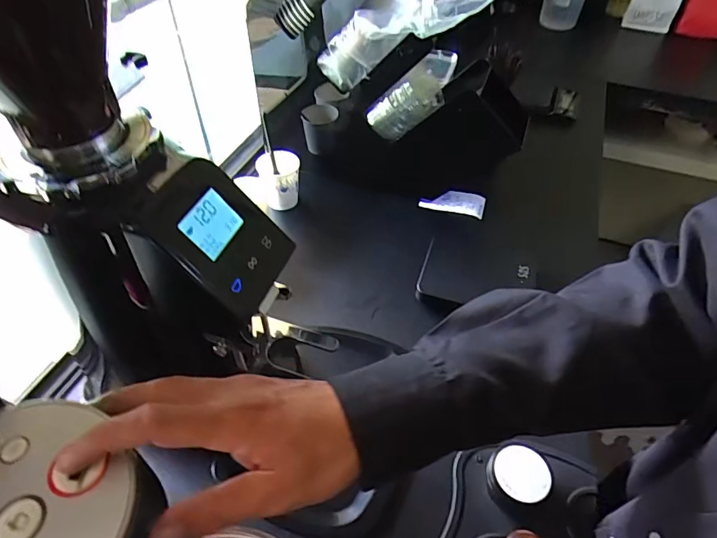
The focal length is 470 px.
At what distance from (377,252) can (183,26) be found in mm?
1183

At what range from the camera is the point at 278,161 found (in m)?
0.77

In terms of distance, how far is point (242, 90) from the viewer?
5.293 feet

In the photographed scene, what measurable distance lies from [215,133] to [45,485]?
5.853 feet

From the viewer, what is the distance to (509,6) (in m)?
1.34

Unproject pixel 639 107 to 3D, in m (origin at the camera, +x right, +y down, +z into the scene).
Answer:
(0.708, -0.407, 1.181)

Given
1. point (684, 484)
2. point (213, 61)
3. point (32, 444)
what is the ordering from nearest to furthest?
point (32, 444), point (684, 484), point (213, 61)

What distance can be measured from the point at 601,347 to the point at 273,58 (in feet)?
3.10

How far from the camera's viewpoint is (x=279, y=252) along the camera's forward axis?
1.368ft

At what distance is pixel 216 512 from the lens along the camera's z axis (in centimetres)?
24.4

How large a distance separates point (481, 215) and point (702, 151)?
3.315 ft

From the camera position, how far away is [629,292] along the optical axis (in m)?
0.32

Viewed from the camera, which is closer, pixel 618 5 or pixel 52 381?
pixel 52 381

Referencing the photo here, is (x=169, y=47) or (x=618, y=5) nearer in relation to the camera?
(x=618, y=5)

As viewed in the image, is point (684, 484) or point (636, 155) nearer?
point (684, 484)

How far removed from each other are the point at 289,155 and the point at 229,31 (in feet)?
2.89

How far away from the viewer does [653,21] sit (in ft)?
4.42

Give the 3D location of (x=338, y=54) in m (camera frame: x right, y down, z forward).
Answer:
(-0.028, -0.299, 0.654)

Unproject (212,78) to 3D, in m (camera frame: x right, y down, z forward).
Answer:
(-0.504, -0.656, 1.620)

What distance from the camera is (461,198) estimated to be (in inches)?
32.35

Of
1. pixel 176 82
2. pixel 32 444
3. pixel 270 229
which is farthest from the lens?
pixel 176 82

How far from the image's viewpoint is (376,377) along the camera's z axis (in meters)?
0.29
